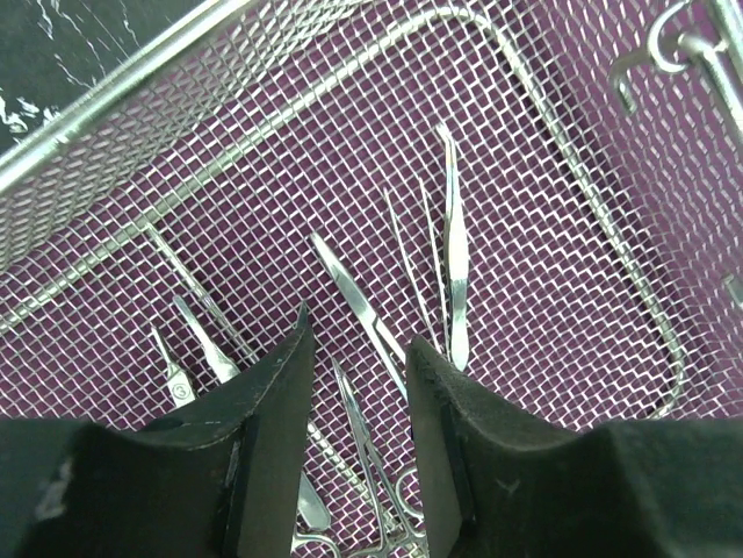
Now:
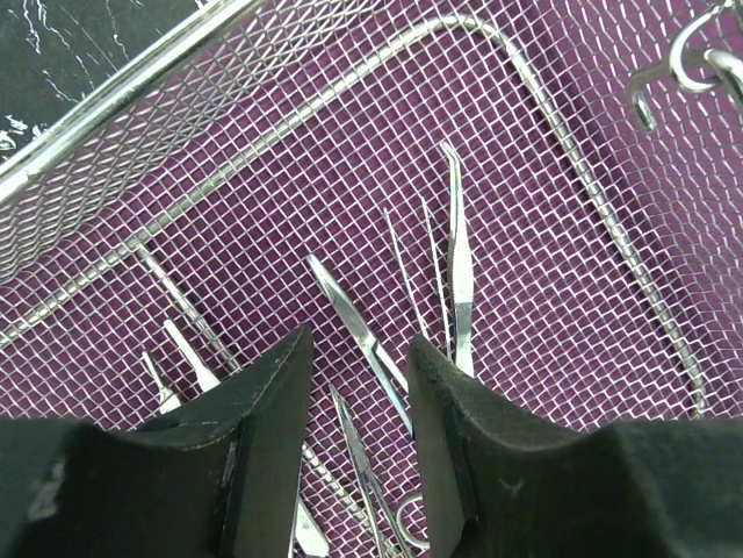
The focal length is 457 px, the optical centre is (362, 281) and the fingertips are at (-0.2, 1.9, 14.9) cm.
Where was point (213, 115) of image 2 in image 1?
[222, 98]
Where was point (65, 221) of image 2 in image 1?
[79, 199]
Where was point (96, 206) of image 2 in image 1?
[108, 185]
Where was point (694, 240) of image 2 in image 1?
[672, 218]
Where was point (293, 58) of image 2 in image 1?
[298, 44]
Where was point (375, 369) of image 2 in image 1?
[375, 343]
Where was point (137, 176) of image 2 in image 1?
[148, 156]
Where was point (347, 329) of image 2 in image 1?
[349, 306]
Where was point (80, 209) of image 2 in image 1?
[93, 188]
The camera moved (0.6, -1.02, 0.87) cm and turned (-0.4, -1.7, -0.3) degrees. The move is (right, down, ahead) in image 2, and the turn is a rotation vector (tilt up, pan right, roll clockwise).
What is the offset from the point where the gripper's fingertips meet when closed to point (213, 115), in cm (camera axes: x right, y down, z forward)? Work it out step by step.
In image 1: (222, 98)
Lens distortion: small
Without the rotation = (222, 98) rotated by (0.4, 1.7, 0.3) degrees = (237, 95)
Disparity in x = 237 - 213 = 24 px
Pixels from centre = 237 - 362 = -125 px
Depth = (focal length * move right - pixels from centre * move ahead) / disparity = (457 * 0.6 - (-125) * 0.87) / 24 = (274.2 - (-108.75)) / 24 = 382.95 / 24 = 16.0 cm
Right of the camera = (x - centre x) * depth / focal length = (213 - 362) * 16.0 / 457 = -5.2 cm
Down from the camera = (y - centre y) * depth / focal length = (115 - 281) * 16.0 / 457 = -5.8 cm
Offset = (right, down, depth) - fingertips = (-5.2, -5.8, 16.0) - (-0.2, 1.9, 14.9) = (-5.0, -7.7, 1.1) cm
Is that point where the fingertips would close? no
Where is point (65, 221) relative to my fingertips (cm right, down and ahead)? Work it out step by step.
In image 1: (79, 199)
Lens distortion: small
Without the rotation = (79, 199) rotated by (0.4, 1.7, 0.3) degrees = (98, 196)
Disparity in x = 98 - 65 = 33 px
Pixels from centre = 98 - 362 = -264 px
Depth = (focal length * move right - pixels from centre * move ahead) / disparity = (457 * 0.6 - (-264) * 0.87) / 33 = (274.2 - (-229.68)) / 33 = 503.88 / 33 = 15.3 cm
Right of the camera: about -10.1 cm
Down from the camera: about -2.0 cm
Offset = (right, down, depth) - fingertips = (-10.1, -2.0, 15.3) - (-0.2, 1.9, 14.9) = (-9.9, -3.9, 0.4) cm
Is that point where the fingertips would close? no
